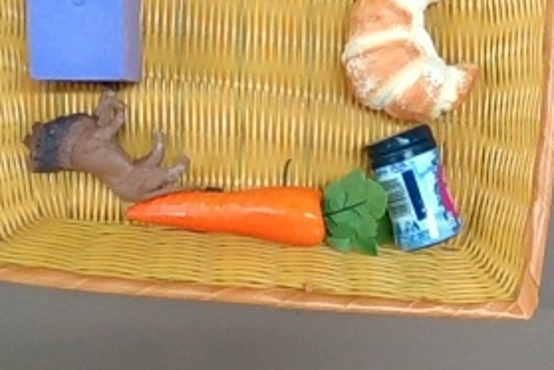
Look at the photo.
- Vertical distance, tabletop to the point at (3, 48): 2.3cm
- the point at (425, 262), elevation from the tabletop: 2.1cm
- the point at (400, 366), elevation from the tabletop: 0.0cm
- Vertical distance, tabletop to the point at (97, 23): 6.0cm
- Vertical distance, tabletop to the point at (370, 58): 4.0cm
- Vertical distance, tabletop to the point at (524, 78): 3.7cm
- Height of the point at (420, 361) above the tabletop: 0.0cm
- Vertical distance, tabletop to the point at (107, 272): 5.2cm
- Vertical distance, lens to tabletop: 56.2cm
